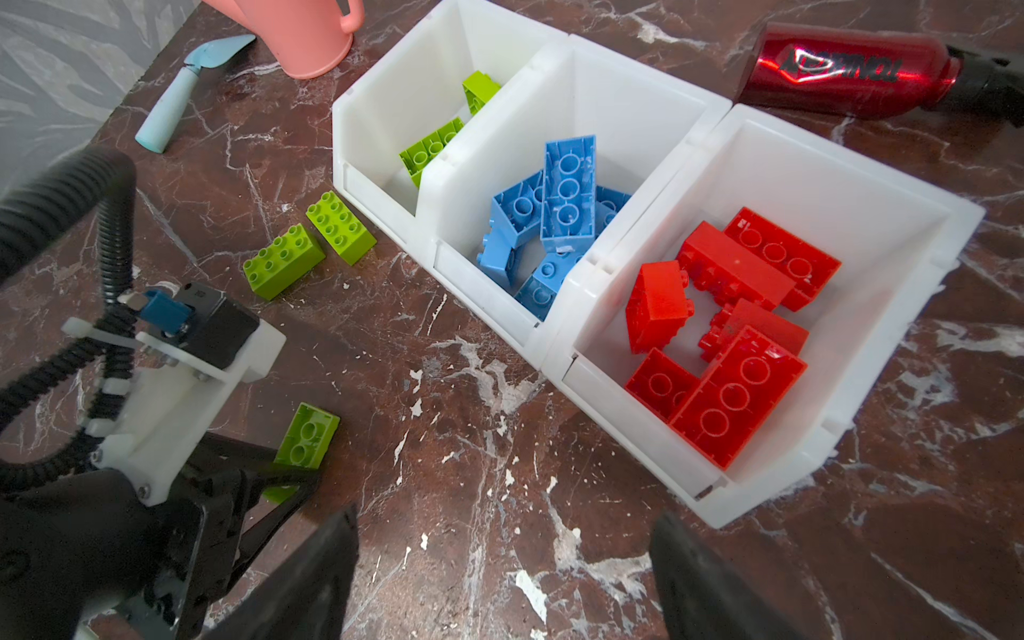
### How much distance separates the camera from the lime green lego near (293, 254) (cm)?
31.7 centimeters

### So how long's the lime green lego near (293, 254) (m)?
0.064 meters

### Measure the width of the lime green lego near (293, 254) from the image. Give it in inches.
1.5 inches

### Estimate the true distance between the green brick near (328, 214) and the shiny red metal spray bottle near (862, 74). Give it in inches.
16.3 inches

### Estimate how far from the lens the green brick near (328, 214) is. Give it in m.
0.324 meters

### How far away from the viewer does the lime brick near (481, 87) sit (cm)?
31.8 centimeters

